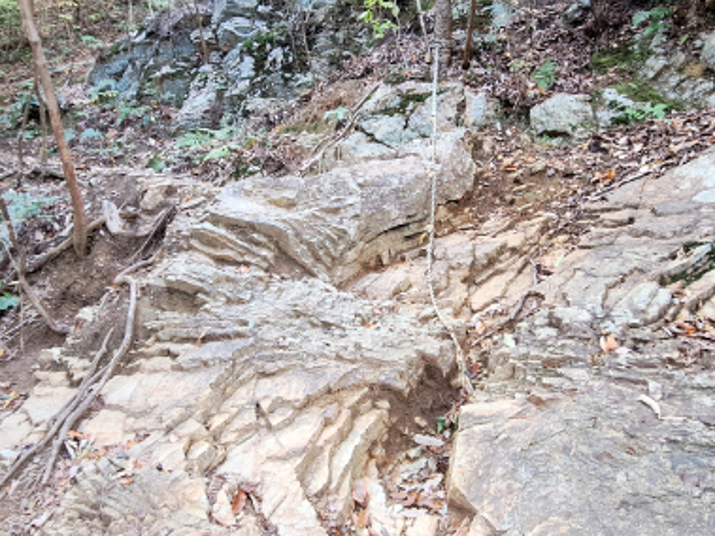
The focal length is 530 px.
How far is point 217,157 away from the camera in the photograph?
9.07 metres

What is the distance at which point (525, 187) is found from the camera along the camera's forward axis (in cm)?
652

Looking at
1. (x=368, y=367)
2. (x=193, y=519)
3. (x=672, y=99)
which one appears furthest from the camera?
(x=672, y=99)

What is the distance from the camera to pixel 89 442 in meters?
4.04

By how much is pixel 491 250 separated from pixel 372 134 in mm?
3134

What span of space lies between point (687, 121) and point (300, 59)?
7655 mm

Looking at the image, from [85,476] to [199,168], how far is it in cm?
644

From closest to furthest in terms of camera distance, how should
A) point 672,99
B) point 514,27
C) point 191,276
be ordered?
1. point 191,276
2. point 672,99
3. point 514,27

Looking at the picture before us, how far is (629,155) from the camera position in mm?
6282

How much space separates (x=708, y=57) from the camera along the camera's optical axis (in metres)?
6.79

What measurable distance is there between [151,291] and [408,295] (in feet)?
8.49

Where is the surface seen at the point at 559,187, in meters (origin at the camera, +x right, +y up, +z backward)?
(2.35, 0.98, -6.25)

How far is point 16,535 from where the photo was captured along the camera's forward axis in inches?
137

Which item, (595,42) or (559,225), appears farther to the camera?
(595,42)

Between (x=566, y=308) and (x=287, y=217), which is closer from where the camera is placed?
(x=566, y=308)

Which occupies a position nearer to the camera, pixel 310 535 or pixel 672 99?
pixel 310 535

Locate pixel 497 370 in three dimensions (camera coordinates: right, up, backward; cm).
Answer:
(105, -75, -420)

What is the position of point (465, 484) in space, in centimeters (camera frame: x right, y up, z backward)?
(62, -124, -330)

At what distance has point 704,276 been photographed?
14.2 feet

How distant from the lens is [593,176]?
243 inches

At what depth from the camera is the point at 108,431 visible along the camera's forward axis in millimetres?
4098

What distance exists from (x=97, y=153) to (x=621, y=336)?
10.4 meters

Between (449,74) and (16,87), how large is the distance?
12.3 m
